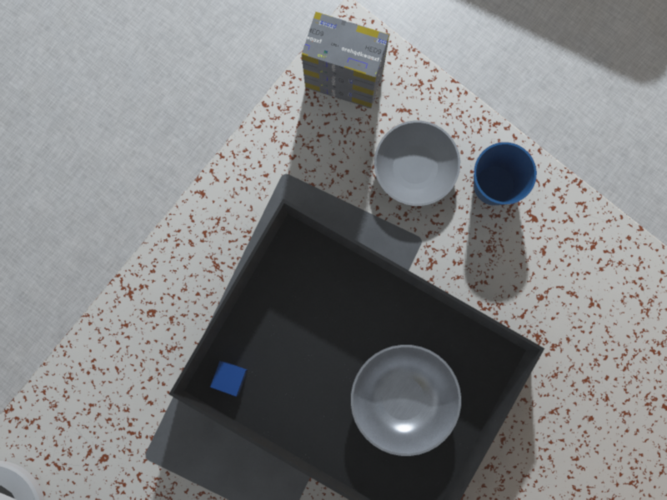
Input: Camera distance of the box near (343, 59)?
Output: 5.0 feet.
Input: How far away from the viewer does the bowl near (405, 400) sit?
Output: 5.4 feet.
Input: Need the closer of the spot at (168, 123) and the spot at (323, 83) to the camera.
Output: The spot at (323, 83).
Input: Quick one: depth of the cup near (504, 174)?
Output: 5.5 feet.
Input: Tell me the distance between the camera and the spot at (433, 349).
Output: 5.5 feet.
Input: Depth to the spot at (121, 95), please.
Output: 7.7 feet.
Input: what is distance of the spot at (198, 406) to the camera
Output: 5.2 feet.
